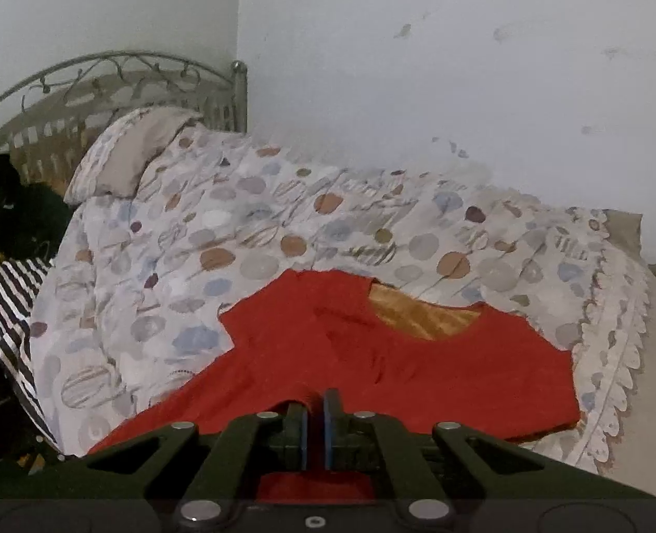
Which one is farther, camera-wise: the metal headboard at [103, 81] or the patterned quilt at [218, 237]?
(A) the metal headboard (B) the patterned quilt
A
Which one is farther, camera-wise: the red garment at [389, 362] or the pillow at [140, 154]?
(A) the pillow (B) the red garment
A
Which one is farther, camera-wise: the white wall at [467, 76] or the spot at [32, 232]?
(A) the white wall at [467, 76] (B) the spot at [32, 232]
A
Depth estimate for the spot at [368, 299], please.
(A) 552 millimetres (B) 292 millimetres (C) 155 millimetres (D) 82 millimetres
A
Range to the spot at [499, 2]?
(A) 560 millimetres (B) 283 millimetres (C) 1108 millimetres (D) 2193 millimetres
C
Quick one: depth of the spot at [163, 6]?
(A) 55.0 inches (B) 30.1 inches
A
